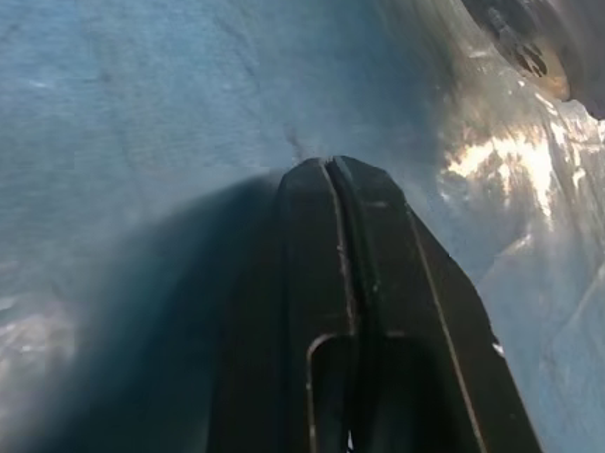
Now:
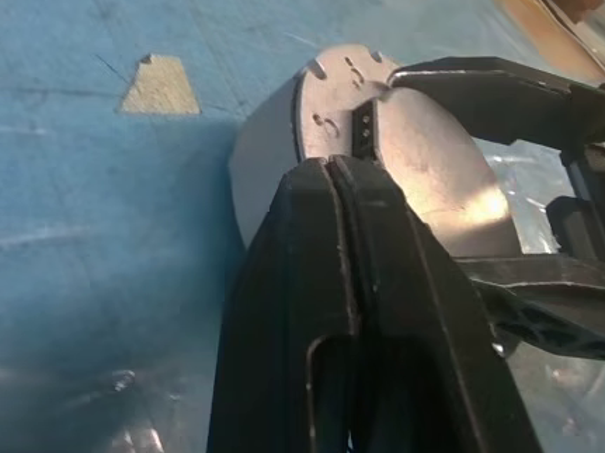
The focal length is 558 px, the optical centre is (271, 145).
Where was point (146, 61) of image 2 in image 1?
out of view
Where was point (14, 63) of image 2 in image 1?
out of view
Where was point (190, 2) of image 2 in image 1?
out of view
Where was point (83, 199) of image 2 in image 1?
out of view
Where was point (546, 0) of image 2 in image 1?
out of view
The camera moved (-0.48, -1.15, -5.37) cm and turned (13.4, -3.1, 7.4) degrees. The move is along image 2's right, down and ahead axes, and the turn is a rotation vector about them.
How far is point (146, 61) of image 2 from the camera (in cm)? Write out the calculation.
Same point in image 1: out of view, so can't triangulate
Depth by eye ~ 17.2 cm
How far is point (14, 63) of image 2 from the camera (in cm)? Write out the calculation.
Same point in image 1: out of view, so can't triangulate
Depth by eye ~ 13.8 cm
